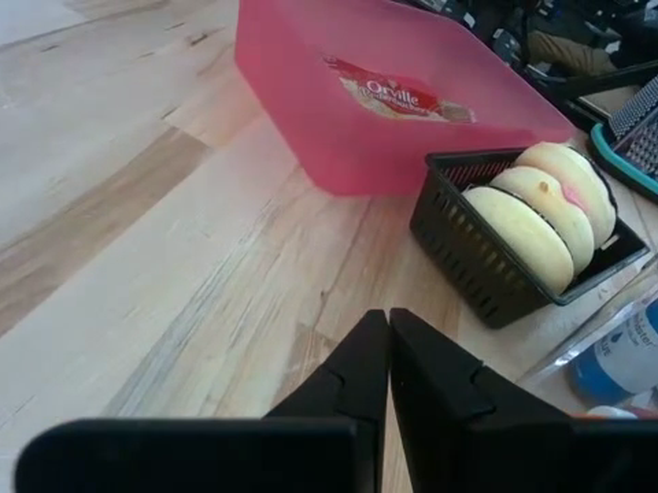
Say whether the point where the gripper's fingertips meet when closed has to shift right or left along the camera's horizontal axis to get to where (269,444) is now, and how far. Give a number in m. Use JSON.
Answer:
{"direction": "left", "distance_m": 0.020}

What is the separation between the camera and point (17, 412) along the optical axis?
152 millimetres

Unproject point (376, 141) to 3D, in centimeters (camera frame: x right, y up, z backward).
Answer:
(2.8, 6.1, -26.0)

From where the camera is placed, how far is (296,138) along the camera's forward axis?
30.2 cm

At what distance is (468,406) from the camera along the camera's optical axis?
6.0 cm

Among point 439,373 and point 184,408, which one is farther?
point 184,408

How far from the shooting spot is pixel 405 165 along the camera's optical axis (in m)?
0.295

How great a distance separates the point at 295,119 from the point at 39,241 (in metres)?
0.166

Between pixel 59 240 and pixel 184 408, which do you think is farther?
pixel 59 240

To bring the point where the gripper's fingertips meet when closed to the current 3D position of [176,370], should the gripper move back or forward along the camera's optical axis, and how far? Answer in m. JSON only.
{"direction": "forward", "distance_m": 0.073}

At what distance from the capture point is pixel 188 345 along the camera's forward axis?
191mm

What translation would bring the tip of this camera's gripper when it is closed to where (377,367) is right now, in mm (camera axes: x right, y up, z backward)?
(-8, 0, 36)

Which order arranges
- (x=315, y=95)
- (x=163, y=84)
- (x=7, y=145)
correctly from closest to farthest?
(x=7, y=145) → (x=315, y=95) → (x=163, y=84)

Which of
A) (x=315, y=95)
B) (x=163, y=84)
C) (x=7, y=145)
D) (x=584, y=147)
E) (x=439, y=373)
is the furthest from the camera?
(x=584, y=147)

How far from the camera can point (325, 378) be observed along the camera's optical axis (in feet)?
0.226

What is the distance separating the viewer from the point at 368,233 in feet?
0.938

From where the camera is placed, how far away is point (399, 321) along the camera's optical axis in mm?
96

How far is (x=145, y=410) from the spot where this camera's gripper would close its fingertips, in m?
0.111

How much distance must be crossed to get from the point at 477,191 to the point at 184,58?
0.236m

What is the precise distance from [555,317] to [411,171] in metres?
0.146

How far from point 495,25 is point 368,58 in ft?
0.963

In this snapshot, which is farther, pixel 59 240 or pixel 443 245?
pixel 443 245

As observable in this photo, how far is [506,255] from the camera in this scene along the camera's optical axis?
0.234m

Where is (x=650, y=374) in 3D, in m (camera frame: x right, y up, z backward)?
(0.165, -0.066, -0.218)

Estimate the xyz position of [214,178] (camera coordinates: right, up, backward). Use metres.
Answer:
(-0.067, 0.040, -0.264)

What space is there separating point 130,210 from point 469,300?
0.650 ft

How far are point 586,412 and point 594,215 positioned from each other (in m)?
0.122
